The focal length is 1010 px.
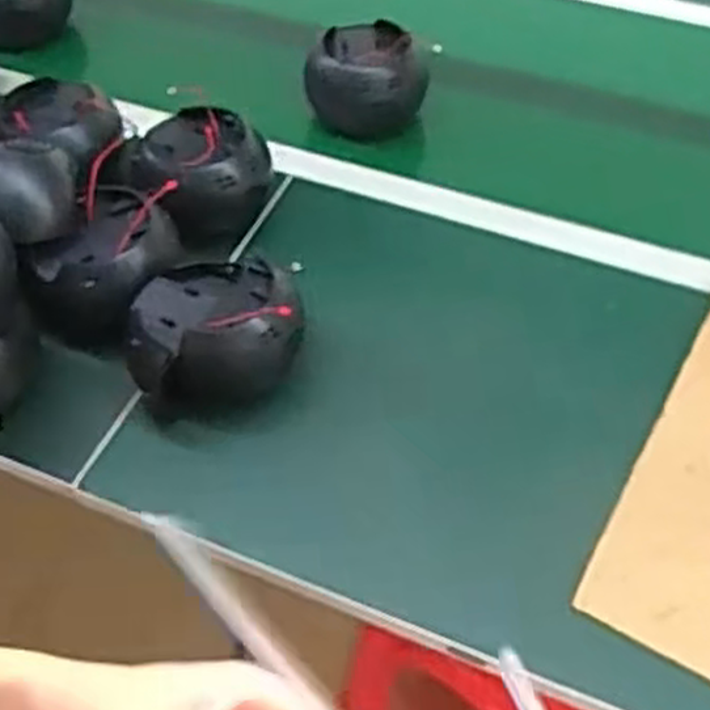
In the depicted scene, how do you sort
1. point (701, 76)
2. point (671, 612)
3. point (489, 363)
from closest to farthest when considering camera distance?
1. point (671, 612)
2. point (489, 363)
3. point (701, 76)

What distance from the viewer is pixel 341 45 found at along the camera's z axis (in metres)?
1.07

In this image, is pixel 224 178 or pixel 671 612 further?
pixel 224 178

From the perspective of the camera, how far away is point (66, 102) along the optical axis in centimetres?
98.4

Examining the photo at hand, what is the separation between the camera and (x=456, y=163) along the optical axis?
1.10 meters

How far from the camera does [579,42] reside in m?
1.26

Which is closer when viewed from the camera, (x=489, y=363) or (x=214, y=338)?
(x=214, y=338)

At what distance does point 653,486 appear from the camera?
31.02 inches

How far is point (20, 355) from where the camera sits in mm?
864

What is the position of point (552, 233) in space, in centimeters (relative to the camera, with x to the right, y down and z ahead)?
(19.1, -11.8, 97.5)

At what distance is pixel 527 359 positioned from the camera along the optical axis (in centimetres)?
91.0

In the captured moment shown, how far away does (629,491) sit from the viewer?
0.79 metres

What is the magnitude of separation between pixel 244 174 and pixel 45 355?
24.0 centimetres

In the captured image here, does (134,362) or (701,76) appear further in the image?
(701,76)

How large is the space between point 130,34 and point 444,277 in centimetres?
56.6

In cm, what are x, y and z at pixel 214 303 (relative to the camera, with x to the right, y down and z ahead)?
(-11.5, -4.3, 82.7)

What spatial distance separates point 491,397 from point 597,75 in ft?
1.84

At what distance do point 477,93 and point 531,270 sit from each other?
9.08 inches

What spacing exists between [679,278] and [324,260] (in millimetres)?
327

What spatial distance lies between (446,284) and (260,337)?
0.21 m

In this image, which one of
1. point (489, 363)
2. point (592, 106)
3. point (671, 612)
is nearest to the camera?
point (671, 612)

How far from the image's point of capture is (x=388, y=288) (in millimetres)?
947

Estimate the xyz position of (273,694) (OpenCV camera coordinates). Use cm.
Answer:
(-3.1, 12.6, 39.8)
